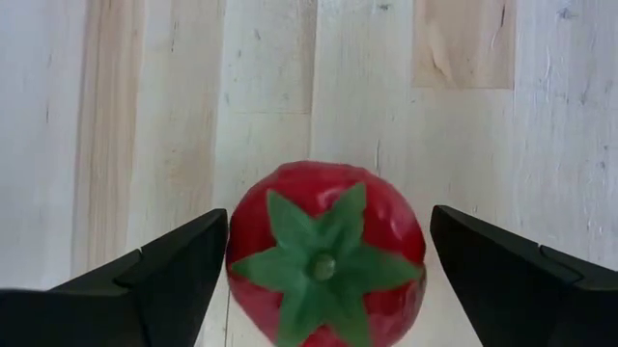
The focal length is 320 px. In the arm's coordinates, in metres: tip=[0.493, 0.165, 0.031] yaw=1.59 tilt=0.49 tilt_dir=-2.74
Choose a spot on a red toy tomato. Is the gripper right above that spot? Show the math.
Red toy tomato: at (323, 255)
Where the gripper would land: (337, 224)
Offset right in the picture ≈ -0.001 m
Offset up in the picture ≈ -0.007 m
Picture right, in the arm's axes = (cos(yaw), sin(yaw)) = (cos(1.59), sin(1.59)) = (-0.019, 1.000)
Picture up, in the arm's axes = (-sin(yaw), cos(yaw)) = (-1.000, -0.019)
Move = offset right × picture right + offset up × picture up = -0.001 × (-0.019, 1.000) + (-0.007) × (-1.000, -0.019) = (0.007, -0.001) m
New position = tip + move = (0.493, 0.165) + (0.007, -0.001) = (0.500, 0.164) m
Length of the move = √(0.007² + (-0.001)²) = 0.007 m
Lined up (within 0.02 m)? 0.007 < 0.02, so yes
